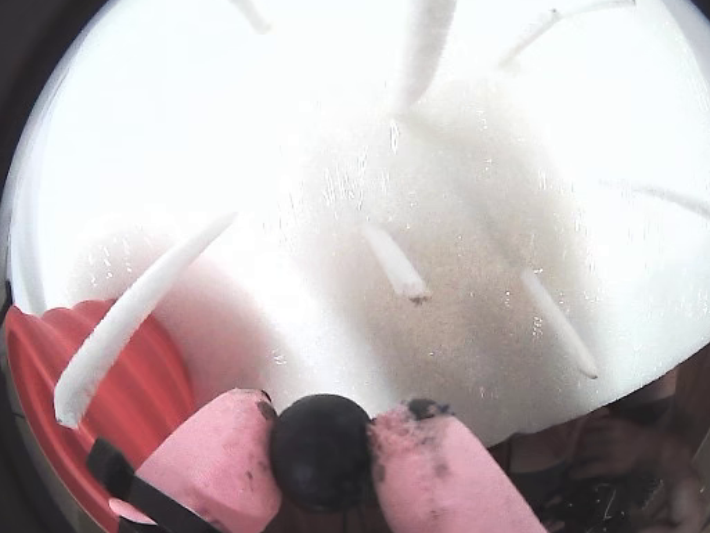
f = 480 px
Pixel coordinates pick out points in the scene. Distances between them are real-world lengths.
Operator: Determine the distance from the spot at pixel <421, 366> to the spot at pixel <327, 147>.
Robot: Around 7.3cm.
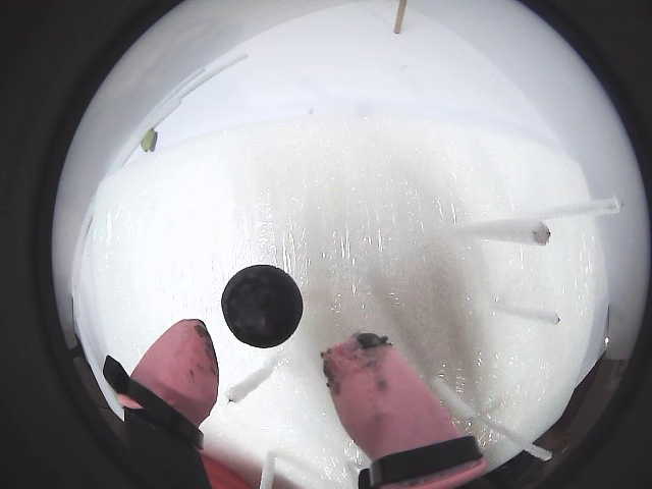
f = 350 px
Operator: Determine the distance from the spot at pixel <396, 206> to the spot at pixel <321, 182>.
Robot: Around 3.7cm.
